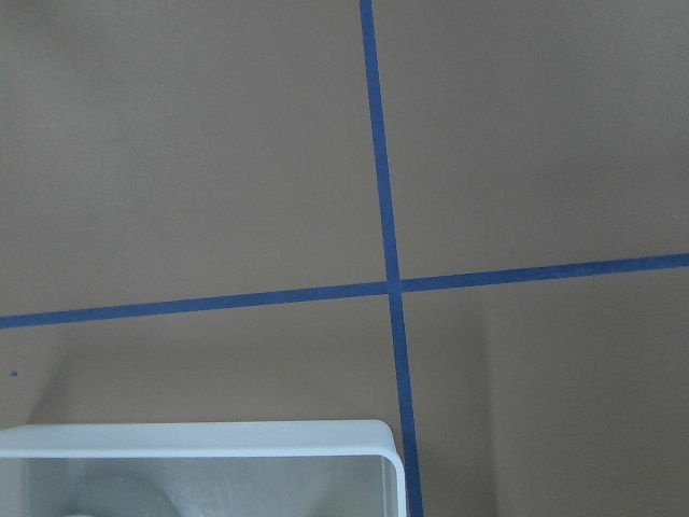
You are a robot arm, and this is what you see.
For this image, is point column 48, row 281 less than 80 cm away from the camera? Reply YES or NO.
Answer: YES
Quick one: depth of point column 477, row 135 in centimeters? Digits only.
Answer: 38.6
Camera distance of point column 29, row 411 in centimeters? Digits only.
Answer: 41.2
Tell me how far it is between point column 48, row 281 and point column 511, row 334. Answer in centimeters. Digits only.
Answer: 37.6
